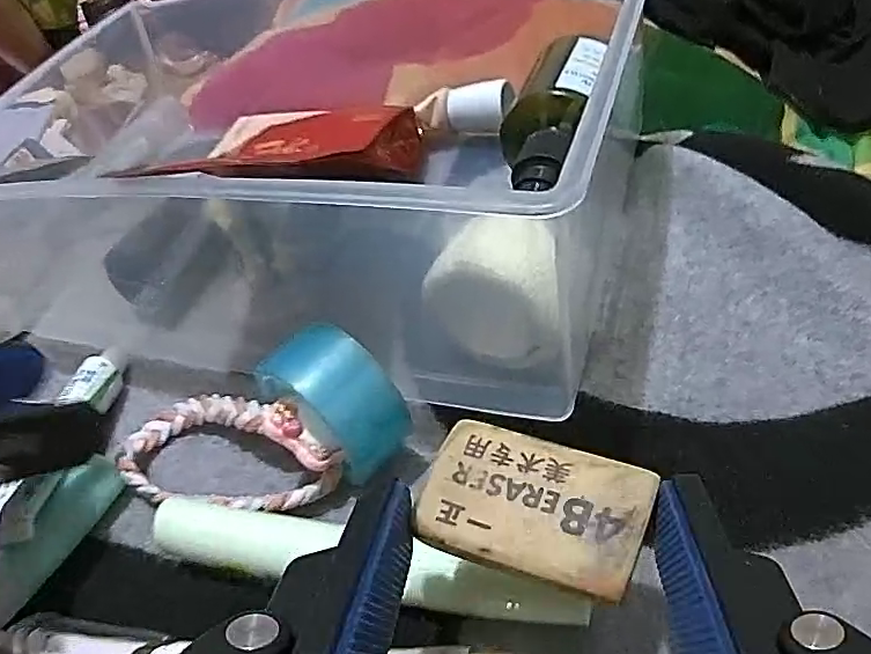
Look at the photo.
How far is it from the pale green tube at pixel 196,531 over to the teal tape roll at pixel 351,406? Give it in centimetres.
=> Just about 5 centimetres.
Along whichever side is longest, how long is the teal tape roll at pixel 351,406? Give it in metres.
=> It comes to about 0.04 metres.
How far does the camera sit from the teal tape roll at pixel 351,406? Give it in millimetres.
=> The camera is 156 millimetres from the teal tape roll at pixel 351,406.
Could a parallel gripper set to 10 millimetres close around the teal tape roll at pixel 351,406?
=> No
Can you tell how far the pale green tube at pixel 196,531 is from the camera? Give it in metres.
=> Maybe 0.15 metres.
